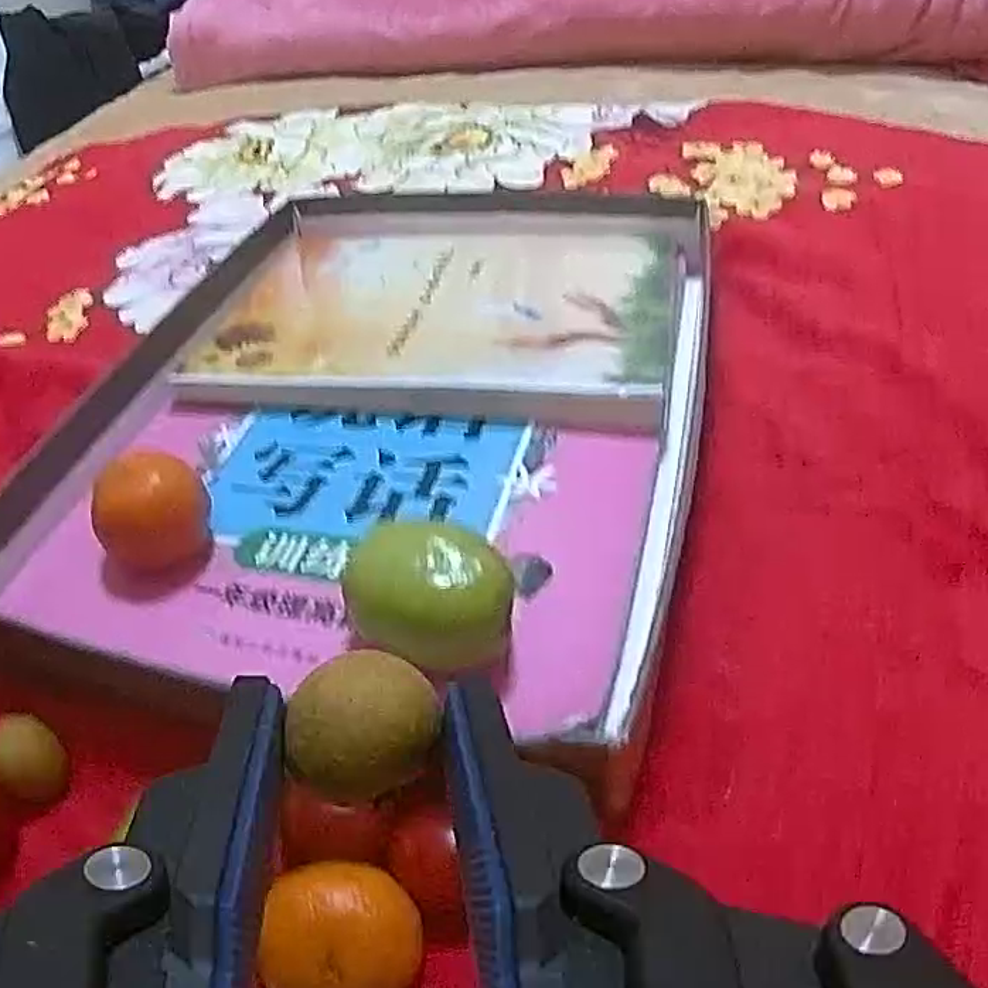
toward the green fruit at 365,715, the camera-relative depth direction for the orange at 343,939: closer
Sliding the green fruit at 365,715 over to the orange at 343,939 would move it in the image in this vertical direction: down.
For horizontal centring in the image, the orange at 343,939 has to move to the right.
